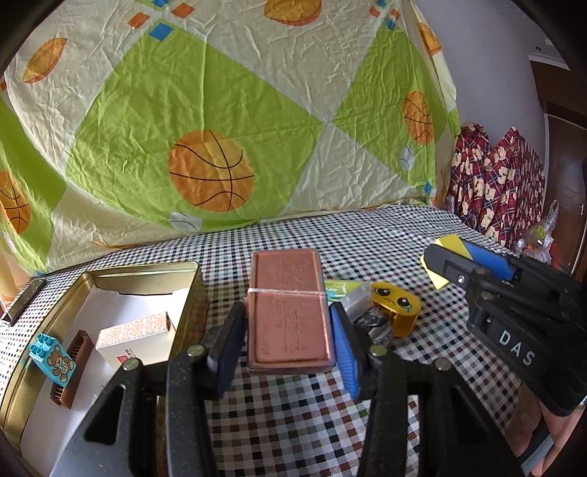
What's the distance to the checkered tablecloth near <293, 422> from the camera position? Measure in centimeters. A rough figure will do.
Depth: 13 centimeters.
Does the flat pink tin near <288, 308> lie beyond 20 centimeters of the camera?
nope
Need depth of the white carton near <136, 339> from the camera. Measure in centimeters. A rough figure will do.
I'd say 14 centimeters.
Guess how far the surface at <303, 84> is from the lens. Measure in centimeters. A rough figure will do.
Looks like 35 centimeters.
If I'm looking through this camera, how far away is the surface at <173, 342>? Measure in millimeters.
The camera is 138 millimeters from the surface at <173, 342>.
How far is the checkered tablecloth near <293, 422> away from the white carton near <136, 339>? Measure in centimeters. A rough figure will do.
14 centimeters
